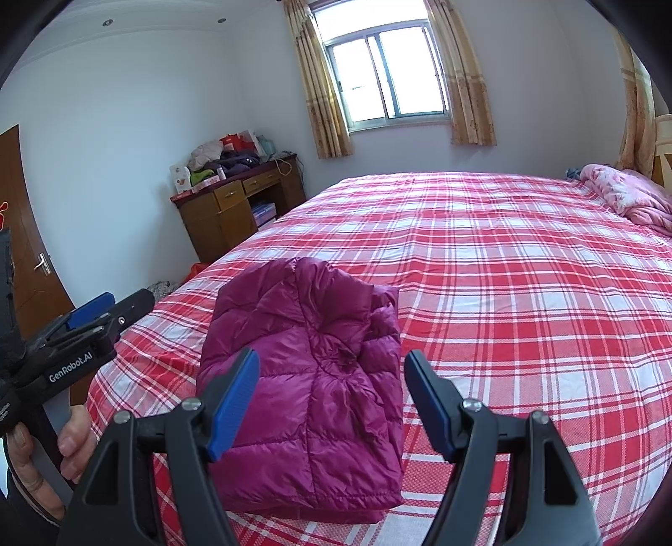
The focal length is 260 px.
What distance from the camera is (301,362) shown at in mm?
241

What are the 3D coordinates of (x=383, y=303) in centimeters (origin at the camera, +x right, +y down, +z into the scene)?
(6.4, 2.0, 29.7)

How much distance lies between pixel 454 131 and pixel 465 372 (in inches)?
82.54

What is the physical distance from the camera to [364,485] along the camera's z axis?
0.14m

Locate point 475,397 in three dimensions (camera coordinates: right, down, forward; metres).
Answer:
(0.165, 0.124, 0.236)

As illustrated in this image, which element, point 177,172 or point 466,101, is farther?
point 177,172

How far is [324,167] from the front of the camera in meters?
2.40

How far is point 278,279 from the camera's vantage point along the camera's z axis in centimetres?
31.3

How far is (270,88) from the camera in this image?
2080mm

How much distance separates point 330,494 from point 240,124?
10.105 feet

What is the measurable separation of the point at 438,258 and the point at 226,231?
170.0 cm

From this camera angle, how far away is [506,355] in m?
0.27

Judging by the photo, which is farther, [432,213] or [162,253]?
[162,253]

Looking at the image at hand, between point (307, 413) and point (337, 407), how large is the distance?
2.5 centimetres

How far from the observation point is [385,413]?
190mm

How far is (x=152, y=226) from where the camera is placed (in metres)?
1.77

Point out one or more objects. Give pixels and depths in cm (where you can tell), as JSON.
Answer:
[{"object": "red plaid bed", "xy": [503, 273], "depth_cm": 40.1}, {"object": "brown door", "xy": [25, 235]}, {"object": "cluttered wooden desk", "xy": [234, 205], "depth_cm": 185.4}, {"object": "pink blanket", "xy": [625, 197]}]

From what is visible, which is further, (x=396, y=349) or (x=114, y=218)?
(x=114, y=218)
